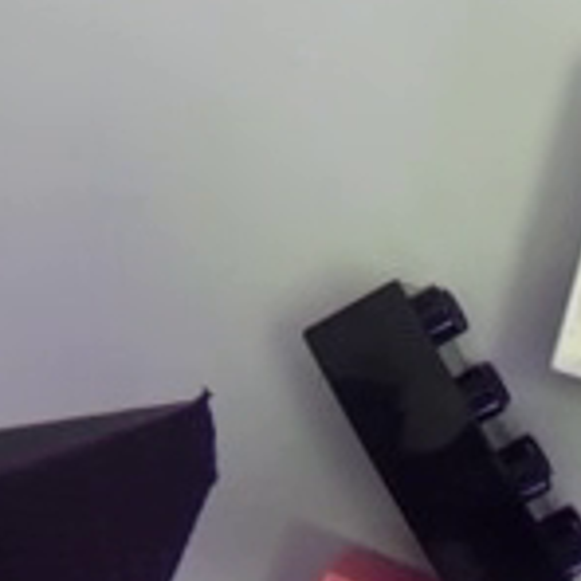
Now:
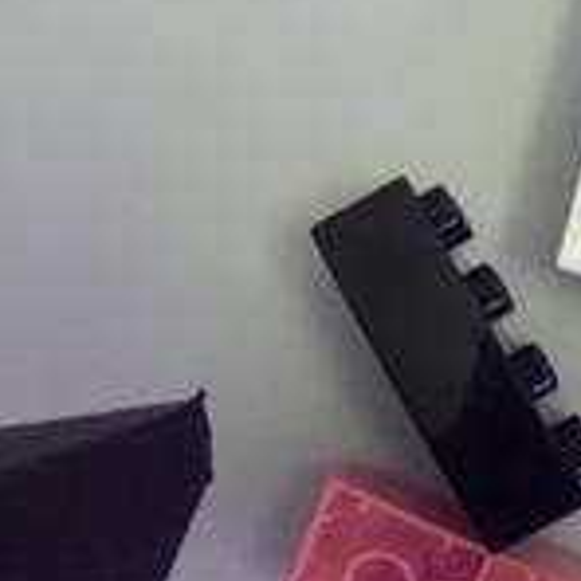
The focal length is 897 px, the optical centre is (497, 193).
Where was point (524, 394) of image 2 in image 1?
[515, 493]
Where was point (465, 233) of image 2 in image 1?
[459, 328]
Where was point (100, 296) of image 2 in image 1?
[92, 375]
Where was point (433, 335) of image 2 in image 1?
[427, 439]
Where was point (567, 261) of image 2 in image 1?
[562, 361]
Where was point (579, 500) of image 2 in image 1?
out of view
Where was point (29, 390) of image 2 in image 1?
hidden
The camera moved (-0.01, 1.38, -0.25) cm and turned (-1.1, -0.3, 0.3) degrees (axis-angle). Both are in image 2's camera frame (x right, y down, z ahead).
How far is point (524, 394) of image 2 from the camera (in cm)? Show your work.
Same point in image 1: (515, 493)
Lens distortion: too large to triangulate
Depth ≈ 14.2 cm
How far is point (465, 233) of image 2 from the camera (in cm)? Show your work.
Same point in image 1: (459, 328)
Lens distortion: small
With the camera's turn undone = (459, 328) rotated by (1.1, 0.3, -0.3) degrees = (464, 311)
Disparity in y = 311 − 233 = 78 px
Pixels from centre = 311 − 193 = 118 px
Depth = (focal length × move down − pixels from centre × move ahead) ÷ disparity = (897 × 1.38 − 118 × (-0.25)) ÷ 78 = (1237.86 − (-29.5)) ÷ 78 = 1267.36 ÷ 78 = 16.2 cm
